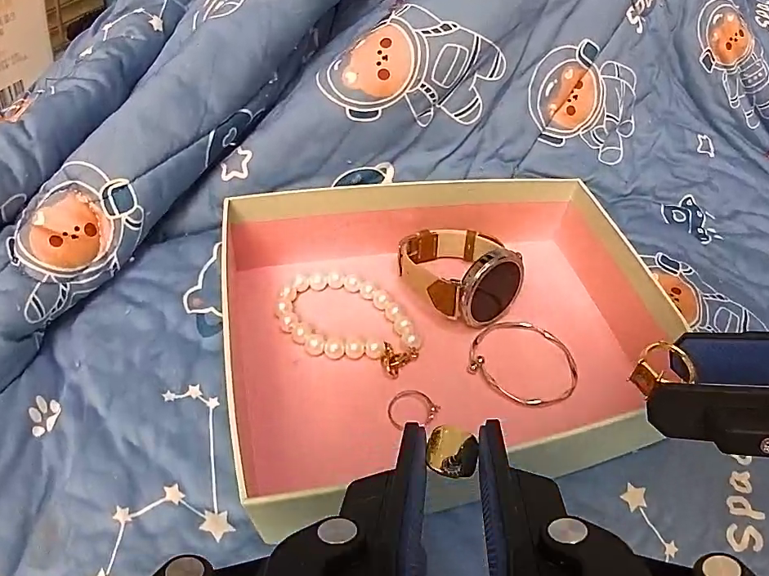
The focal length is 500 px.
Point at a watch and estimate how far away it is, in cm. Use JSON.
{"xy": [485, 292], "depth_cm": 24.1}
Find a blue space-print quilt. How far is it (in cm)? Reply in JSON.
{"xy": [90, 381], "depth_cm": 17.9}
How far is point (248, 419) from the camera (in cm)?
18.3
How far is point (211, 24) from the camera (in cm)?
21.9
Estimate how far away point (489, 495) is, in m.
0.09
